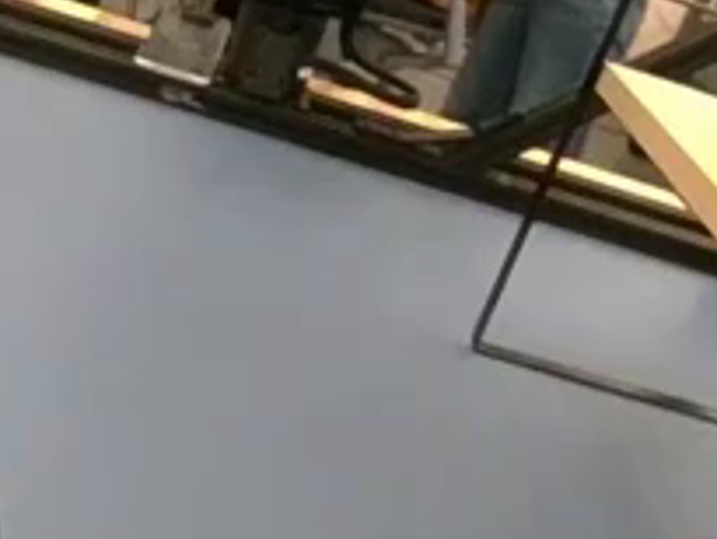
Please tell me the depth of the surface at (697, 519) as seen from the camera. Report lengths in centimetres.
~51.6 cm.
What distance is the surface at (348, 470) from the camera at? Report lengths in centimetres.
~45.4 cm.
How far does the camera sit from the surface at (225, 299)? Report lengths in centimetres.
~54.9 cm.
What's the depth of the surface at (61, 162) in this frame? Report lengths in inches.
~24.9 in.
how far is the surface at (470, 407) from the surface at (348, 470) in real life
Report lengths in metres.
~0.104 m.
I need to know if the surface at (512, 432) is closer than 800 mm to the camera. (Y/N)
Y.
